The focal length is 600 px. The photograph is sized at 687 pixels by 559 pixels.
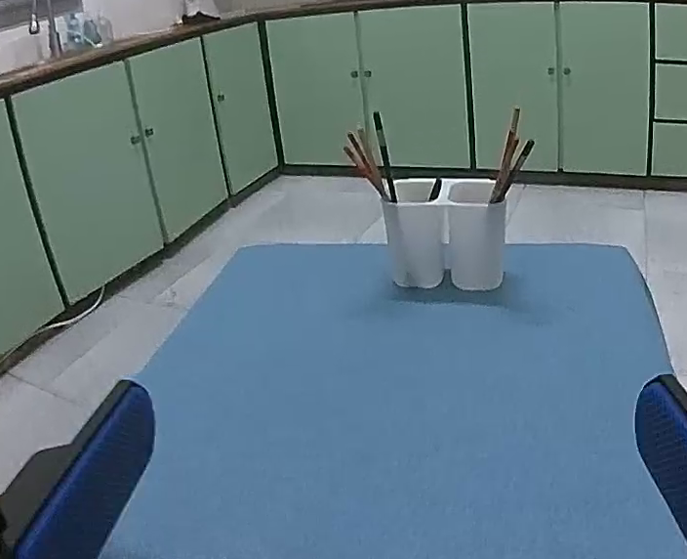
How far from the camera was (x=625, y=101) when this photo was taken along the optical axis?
2.025 meters

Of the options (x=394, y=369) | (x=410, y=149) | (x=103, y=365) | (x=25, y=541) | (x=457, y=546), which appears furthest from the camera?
(x=410, y=149)

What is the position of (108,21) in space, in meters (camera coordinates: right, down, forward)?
(-1.060, -1.100, 2.320)

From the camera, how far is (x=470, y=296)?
0.724 m

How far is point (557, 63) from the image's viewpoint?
2068 mm

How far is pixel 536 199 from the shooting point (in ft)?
7.219

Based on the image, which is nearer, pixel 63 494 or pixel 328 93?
pixel 63 494

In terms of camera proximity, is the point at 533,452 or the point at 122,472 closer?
the point at 122,472

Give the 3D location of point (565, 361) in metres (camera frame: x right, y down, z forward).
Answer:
(0.227, 0.088, 0.587)

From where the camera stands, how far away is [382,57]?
2366mm

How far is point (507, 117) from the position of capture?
7.454 ft

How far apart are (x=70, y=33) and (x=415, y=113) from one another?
4.966 ft

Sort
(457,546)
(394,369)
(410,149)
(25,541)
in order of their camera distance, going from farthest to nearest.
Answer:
(410,149) > (394,369) > (457,546) > (25,541)

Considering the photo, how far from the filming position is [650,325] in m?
0.609

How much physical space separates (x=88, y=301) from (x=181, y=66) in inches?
36.52

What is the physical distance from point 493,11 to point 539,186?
732 mm

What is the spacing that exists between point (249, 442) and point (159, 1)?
8.755 ft

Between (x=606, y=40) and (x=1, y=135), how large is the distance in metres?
2.072

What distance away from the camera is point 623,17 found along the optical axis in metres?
1.869

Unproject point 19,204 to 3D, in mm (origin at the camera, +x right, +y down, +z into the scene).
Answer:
(-956, -192, 1564)

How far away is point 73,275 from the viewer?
1786 millimetres

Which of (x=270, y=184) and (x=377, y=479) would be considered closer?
(x=377, y=479)

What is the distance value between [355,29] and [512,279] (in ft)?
6.318
